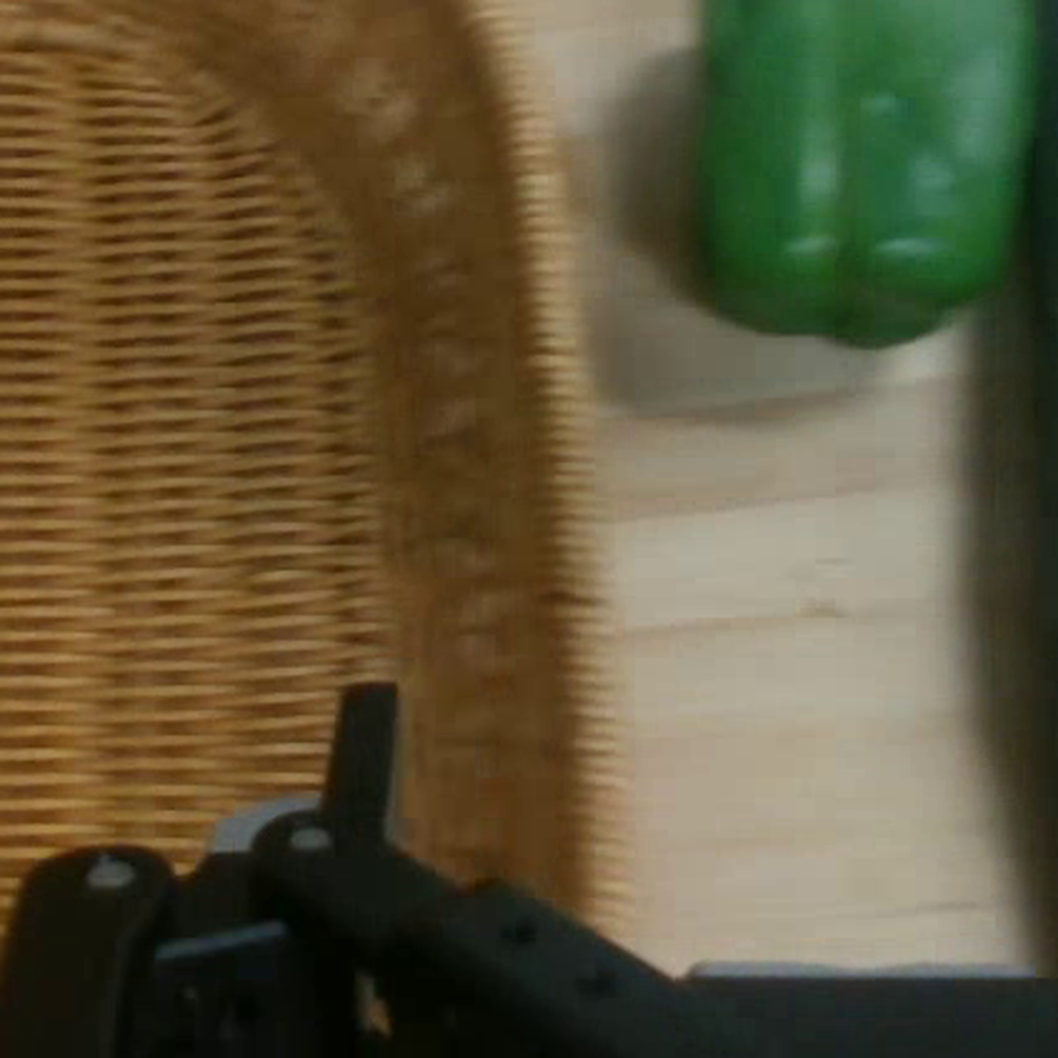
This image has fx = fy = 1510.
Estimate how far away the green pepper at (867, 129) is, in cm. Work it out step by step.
Actual size ≈ 6.1 cm
Edges: (707, 127), (1029, 132)
Size in the image = √((1029 - 707)² + (132 - 127)²) = 322 px
Depth = focal length × actual size / size in the image = 1510 × 6.1 / 322 = 28.6 cm
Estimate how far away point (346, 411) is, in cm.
34.0
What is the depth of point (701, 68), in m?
0.30
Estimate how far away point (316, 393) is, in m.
0.34
